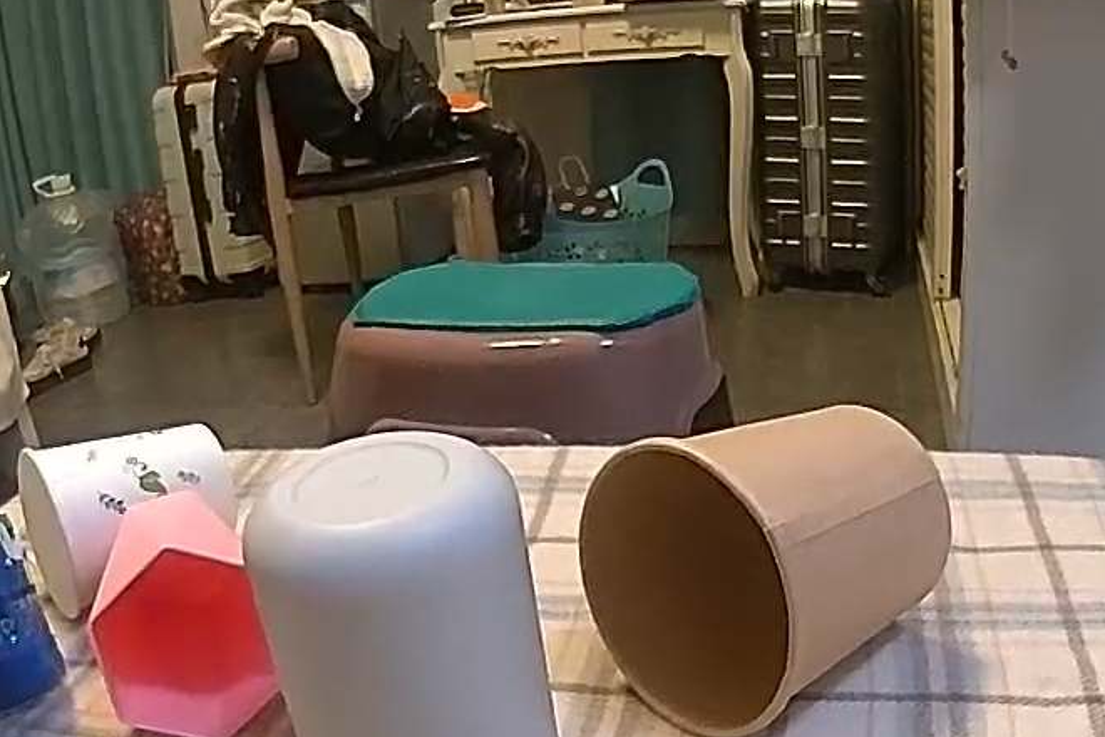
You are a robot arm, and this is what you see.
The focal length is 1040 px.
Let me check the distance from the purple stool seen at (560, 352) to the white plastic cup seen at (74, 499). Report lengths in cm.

48.3

